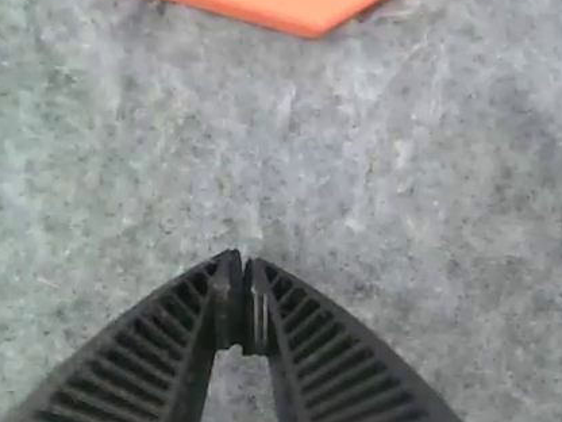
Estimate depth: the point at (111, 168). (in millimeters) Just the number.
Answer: 132
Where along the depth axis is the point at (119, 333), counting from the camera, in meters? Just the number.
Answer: 0.101
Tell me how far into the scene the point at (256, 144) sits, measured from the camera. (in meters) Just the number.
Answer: 0.138
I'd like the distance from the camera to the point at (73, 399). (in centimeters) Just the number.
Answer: 8.9
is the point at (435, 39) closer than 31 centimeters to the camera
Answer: yep
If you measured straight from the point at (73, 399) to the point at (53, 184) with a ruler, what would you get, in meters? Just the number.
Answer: 0.056
